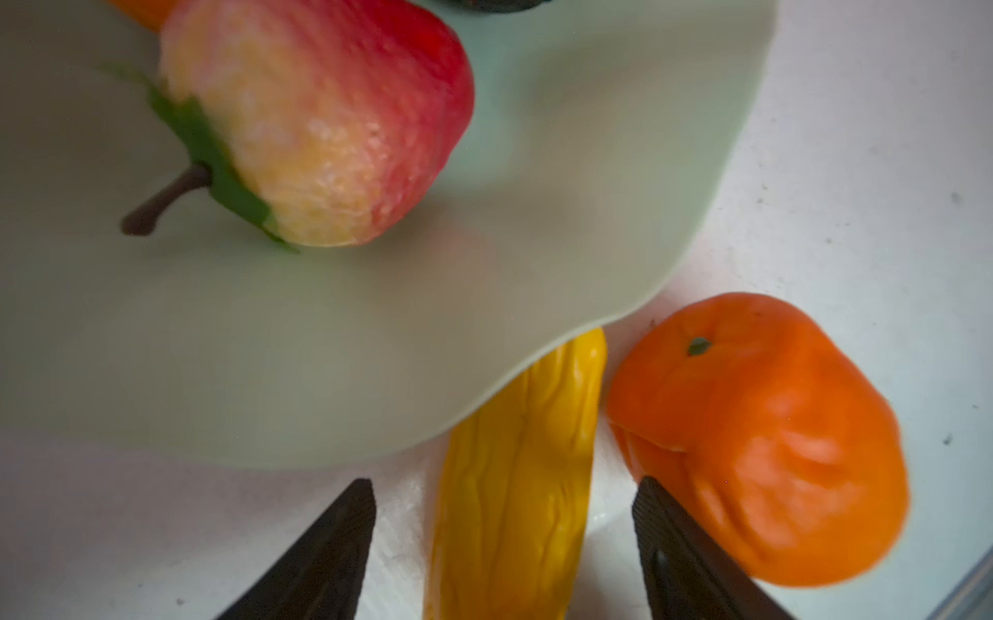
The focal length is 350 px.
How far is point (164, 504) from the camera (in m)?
0.110
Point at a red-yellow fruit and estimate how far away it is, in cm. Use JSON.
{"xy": [332, 123], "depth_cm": 7.2}
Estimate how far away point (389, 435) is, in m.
0.069
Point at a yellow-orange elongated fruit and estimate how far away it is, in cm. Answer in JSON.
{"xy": [511, 541], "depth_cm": 9.4}
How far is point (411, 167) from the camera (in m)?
0.083
